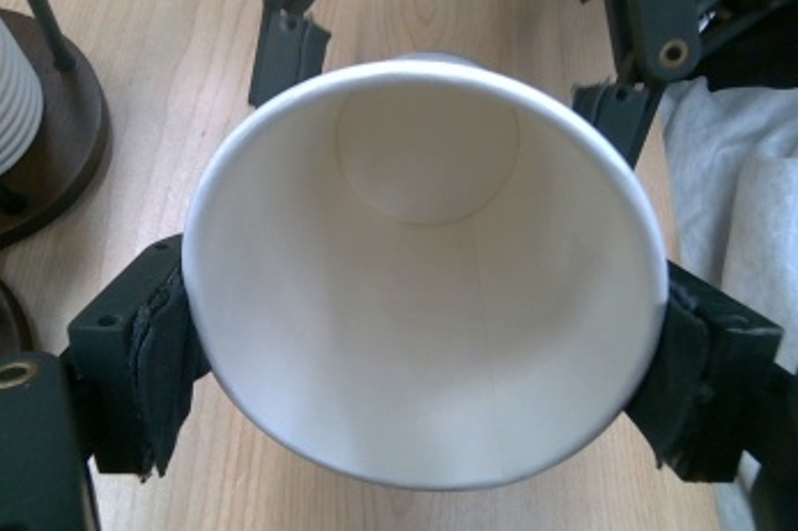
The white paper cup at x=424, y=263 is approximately 0.071 m in width.
